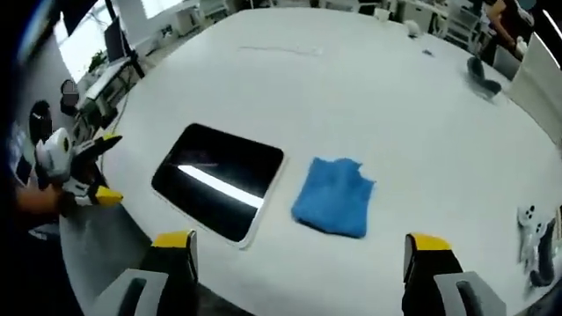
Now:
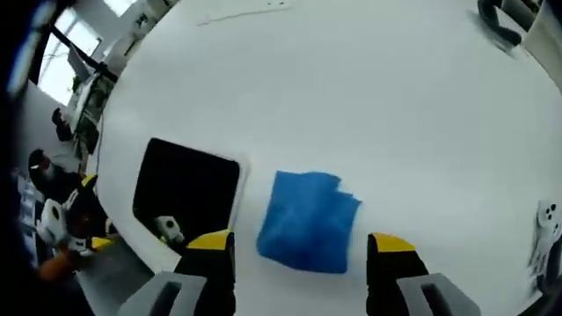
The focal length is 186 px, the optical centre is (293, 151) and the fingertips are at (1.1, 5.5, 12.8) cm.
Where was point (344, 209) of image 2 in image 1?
[364, 187]
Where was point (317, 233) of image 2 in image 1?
[343, 204]
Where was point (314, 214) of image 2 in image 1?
[342, 187]
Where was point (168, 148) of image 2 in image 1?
[209, 132]
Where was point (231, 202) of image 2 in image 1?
[272, 176]
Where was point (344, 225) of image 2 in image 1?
[363, 199]
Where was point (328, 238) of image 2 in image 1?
[352, 209]
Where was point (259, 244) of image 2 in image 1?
[294, 211]
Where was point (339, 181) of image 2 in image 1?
[360, 166]
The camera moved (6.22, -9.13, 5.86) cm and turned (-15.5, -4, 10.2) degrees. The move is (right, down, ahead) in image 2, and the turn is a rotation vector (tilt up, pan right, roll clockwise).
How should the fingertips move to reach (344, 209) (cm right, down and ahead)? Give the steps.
In image 1: (364, 187)
Lens distortion: small
Without the rotation = (364, 187) rotated by (15.5, 4, -10.2) degrees = (380, 122)
Parallax in y = 122 - 209 = -87 px
Pixels from centre = 122 - 151 = -29 px
Depth = (focal length · move down - pixels from centre · move ahead) / parallax = (186 · (-9.13) - (-29) · 5.86) / (-87) = (-1698.18 - (-169.94)) / (-87) = -1528.24 / (-87) = 17.6 cm
Right of the camera ≈ 5.1 cm
Down from the camera ≈ 5.8 cm
Offset = (right, down, depth) - fingertips = (5.1, 5.8, 17.6) - (1.1, 5.5, 12.8) = (4.0, 0.3, 4.8) cm
Between the fingers? no
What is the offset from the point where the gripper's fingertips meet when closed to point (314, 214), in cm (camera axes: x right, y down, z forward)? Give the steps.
In image 1: (342, 187)
Lens distortion: small
Without the rotation = (342, 187) rotated by (15.5, 4, -10.2) degrees = (357, 126)
Parallax in y = 126 - 214 = -88 px
Pixels from centre = 126 - 151 = -25 px
Depth = (focal length · move down - pixels from centre · move ahead) / parallax = (186 · (-9.13) - (-25) · 5.86) / (-88) = (-1698.18 - (-146.5)) / (-88) = -1551.68 / (-88) = 17.6 cm
Right of the camera ≈ 2.0 cm
Down from the camera ≈ 6.2 cm
Offset = (right, down, depth) - fingertips = (2.0, 6.2, 17.6) - (1.1, 5.5, 12.8) = (0.9, 0.7, 4.8) cm
Between the fingers? no
